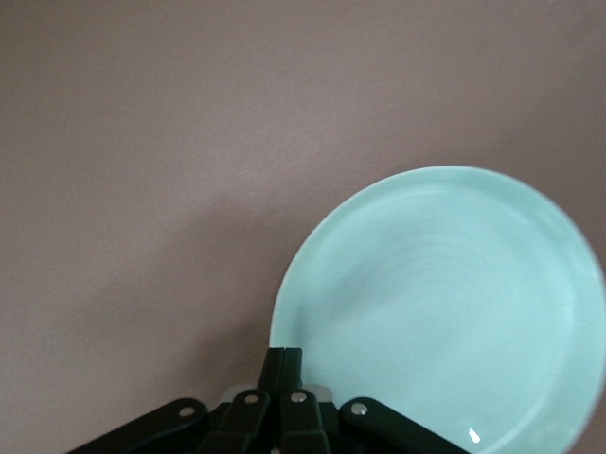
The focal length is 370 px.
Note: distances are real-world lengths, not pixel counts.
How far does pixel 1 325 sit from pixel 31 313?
1.6 centimetres

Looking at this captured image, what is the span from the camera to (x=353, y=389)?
0.188 m

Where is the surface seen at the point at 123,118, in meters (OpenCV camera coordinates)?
(-0.091, -0.056, 0.182)

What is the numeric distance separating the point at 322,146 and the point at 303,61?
1.74 inches

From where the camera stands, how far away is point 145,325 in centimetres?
18.9

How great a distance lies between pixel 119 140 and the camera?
0.182 m

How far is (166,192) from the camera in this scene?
0.186 metres

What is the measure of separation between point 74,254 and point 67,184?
35 mm

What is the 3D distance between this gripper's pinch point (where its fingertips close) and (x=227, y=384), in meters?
0.047

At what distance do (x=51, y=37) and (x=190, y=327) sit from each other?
15.9 centimetres

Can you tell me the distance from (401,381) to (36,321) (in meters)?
0.191

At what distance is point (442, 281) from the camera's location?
0.633 ft

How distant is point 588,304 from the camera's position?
0.195 metres

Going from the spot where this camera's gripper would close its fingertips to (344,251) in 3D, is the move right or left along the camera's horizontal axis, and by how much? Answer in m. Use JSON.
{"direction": "right", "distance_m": 0.030}

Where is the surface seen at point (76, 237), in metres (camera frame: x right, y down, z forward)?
(-0.116, 0.003, 0.184)

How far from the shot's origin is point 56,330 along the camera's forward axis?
0.611 feet

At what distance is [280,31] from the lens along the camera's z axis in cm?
18.5

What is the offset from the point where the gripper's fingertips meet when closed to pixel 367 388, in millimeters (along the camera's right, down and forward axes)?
(42, 19, 26)

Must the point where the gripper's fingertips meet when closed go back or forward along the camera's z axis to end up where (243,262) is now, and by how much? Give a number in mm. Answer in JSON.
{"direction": "forward", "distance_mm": 26}

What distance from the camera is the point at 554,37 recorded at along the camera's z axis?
19.5 cm

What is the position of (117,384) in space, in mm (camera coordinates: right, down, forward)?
(-98, 80, 190)

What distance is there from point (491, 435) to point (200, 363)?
16.2cm
